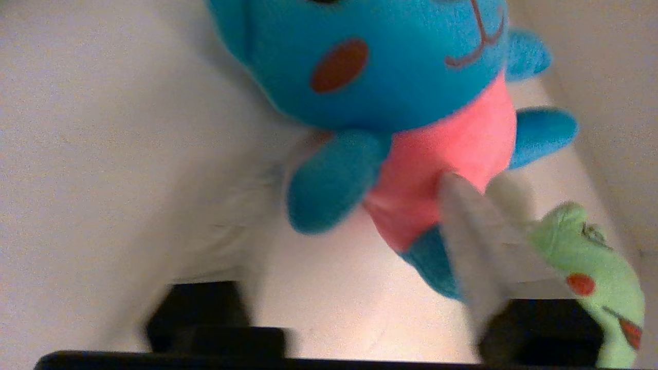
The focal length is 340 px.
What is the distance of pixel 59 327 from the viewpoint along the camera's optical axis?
0.10m

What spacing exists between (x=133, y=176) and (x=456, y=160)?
12.6 cm

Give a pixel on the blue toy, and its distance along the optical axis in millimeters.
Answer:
[410, 76], 118 millimeters

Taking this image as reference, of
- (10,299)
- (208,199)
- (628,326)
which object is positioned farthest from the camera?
(628,326)

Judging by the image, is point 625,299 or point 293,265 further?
point 625,299

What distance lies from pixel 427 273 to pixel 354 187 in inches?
2.12

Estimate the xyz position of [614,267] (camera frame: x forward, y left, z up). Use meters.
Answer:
(0.203, -0.175, -0.049)

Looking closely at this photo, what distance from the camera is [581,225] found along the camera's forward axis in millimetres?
218

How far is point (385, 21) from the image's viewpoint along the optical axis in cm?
10.8

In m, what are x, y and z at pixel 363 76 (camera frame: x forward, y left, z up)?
(0.119, -0.012, 0.040)

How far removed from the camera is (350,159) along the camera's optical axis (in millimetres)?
121

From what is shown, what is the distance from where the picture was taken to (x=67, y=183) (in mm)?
107

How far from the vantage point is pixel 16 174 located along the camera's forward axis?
0.10 metres

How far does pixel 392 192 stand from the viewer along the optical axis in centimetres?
14.1

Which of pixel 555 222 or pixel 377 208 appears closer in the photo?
pixel 377 208

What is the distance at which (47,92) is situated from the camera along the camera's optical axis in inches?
4.16

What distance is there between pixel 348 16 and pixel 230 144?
0.227 ft

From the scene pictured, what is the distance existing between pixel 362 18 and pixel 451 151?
6.4 cm

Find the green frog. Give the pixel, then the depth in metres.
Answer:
(590, 266), 0.202 metres
